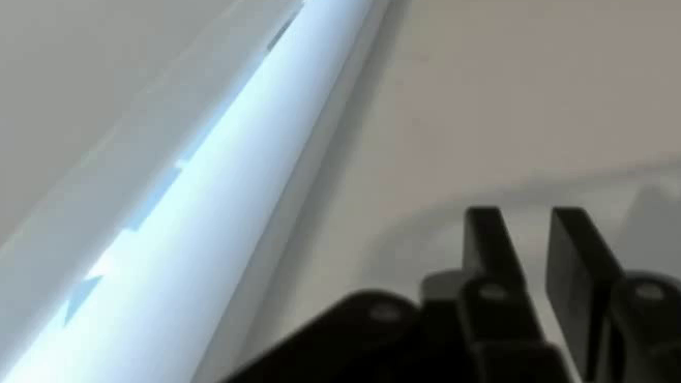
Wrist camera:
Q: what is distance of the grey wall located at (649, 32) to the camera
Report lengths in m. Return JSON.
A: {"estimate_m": 0.466}
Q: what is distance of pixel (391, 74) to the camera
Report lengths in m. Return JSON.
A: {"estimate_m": 0.532}
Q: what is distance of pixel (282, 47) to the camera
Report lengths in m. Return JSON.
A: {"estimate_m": 0.532}
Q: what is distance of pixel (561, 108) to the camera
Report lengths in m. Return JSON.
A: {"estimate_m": 0.413}
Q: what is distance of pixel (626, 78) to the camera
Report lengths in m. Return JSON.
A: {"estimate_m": 0.423}
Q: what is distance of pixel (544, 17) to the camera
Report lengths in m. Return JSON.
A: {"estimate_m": 0.541}
